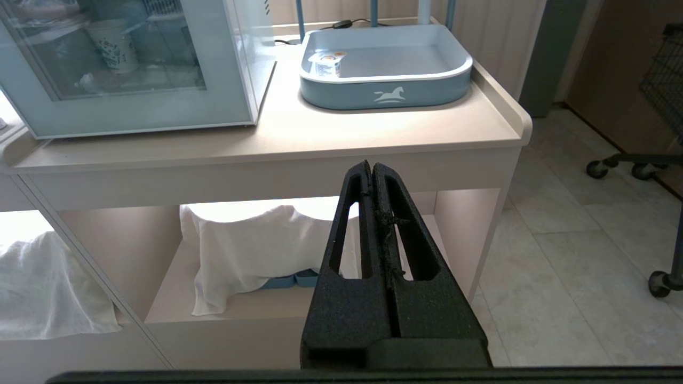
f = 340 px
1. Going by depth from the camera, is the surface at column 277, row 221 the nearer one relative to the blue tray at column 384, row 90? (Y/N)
N
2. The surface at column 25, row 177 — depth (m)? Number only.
0.570
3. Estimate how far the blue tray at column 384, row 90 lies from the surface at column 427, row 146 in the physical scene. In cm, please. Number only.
14.9
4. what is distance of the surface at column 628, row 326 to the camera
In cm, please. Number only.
125.9
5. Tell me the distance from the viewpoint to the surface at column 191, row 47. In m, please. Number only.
0.515
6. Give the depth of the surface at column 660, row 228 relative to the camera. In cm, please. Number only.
157.3
